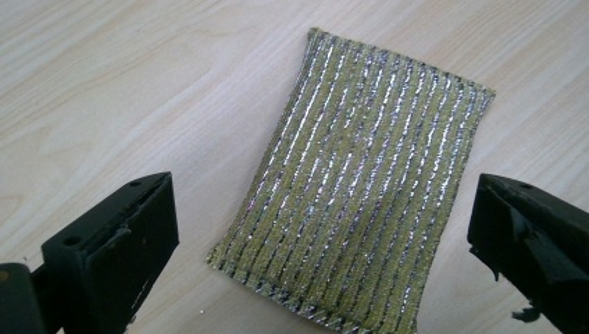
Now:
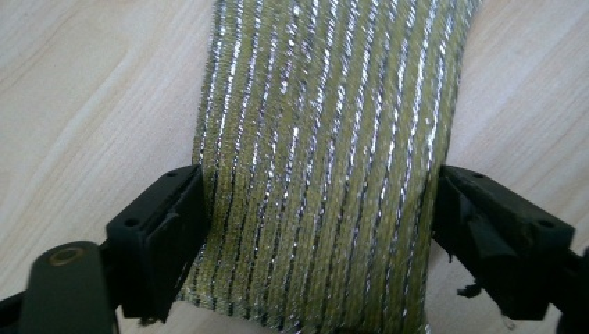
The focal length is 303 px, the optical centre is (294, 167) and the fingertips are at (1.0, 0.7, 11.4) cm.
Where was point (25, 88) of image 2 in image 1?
[123, 82]
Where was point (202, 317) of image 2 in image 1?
[226, 288]
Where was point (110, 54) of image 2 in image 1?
[196, 69]
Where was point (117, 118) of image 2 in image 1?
[190, 117]
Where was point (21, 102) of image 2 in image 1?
[117, 91]
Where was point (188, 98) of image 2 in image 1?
[251, 111]
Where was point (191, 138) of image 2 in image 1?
[251, 141]
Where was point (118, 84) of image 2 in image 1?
[197, 91]
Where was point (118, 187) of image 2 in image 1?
[179, 170]
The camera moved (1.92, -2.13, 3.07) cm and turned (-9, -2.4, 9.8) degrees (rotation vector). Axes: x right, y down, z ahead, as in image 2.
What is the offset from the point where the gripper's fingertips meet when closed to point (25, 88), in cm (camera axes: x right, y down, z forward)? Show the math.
Same point in image 1: (123, 82)
Lens distortion: small
Corrected for the turn = (123, 82) rotated by (9, 2.4, -9.8) degrees = (115, 62)
Parallax in x = 115 - 25 = 90 px
Pixels from centre = 115 - 294 = -179 px
Depth = (focal length * move right - pixels from centre * move ahead) / parallax = (303 * 1.92 - (-179) * 3.07) / 90 = (581.76 - (-549.53)) / 90 = 1131.29 / 90 = 12.6 cm
Right of the camera = (x - centre x) * depth / focal length = (25 - 294) * 12.6 / 303 = -11.2 cm
Down from the camera = (y - centre y) * depth / focal length = (88 - 167) * 12.6 / 303 = -3.3 cm
From the fingertips = (right, down, depth) - fingertips = (-11.2, -3.3, 12.6) - (1.0, 0.7, 11.4) = (-12.2, -4.0, 1.2) cm
Would the fingertips close on that exact spot? no
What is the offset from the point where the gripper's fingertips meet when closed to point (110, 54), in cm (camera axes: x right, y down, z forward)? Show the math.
Same point in image 1: (196, 69)
Lens distortion: small
Corrected for the turn = (196, 69) rotated by (9, 2.4, -9.8) degrees = (184, 34)
Parallax in x = 184 - 110 = 74 px
Pixels from centre = 184 - 294 = -110 px
Depth = (focal length * move right - pixels from centre * move ahead) / parallax = (303 * 1.92 - (-110) * 3.07) / 74 = (581.76 - (-337.7)) / 74 = 919.46 / 74 = 12.4 cm
Right of the camera = (x - centre x) * depth / focal length = (110 - 294) * 12.4 / 303 = -7.5 cm
Down from the camera = (y - centre y) * depth / focal length = (54 - 167) * 12.4 / 303 = -4.6 cm
From the fingertips = (right, down, depth) - fingertips = (-7.5, -4.6, 12.4) - (1.0, 0.7, 11.4) = (-8.5, -5.3, 1.0) cm
Would the fingertips close on that exact spot? no
